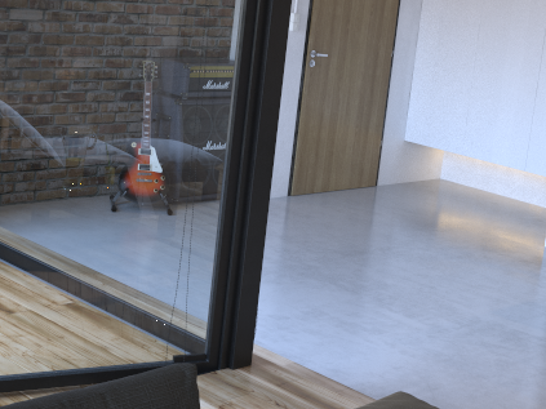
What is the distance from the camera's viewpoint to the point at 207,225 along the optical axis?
13.9ft

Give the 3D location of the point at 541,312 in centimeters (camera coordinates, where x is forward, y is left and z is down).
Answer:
(618, -145, 58)

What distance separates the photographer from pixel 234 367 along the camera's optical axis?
438cm

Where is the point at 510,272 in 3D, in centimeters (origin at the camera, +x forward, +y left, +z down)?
(691, -143, 41)

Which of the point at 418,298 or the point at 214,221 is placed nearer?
the point at 214,221

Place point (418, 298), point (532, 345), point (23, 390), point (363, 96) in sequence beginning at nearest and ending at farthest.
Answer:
point (23, 390) < point (532, 345) < point (418, 298) < point (363, 96)

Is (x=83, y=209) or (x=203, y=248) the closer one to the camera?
(x=83, y=209)

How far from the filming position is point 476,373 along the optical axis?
5185 mm

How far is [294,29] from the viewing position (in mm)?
7882

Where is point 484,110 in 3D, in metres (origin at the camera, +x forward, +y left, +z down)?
(8.53, -1.59, -0.71)

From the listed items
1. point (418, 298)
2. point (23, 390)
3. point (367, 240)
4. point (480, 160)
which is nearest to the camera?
point (23, 390)

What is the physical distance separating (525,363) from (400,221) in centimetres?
262

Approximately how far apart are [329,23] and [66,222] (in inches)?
178

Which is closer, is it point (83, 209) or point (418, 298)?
point (83, 209)

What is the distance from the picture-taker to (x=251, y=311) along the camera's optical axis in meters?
4.37

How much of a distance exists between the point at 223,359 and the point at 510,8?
4.81 meters

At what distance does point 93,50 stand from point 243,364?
1348mm

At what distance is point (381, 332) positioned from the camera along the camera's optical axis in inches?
220

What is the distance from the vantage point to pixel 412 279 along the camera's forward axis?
6547 millimetres

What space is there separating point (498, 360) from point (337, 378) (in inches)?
35.0

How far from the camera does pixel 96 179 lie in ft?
13.1

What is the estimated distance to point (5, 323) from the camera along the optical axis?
3964 mm

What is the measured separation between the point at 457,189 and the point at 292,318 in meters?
3.87
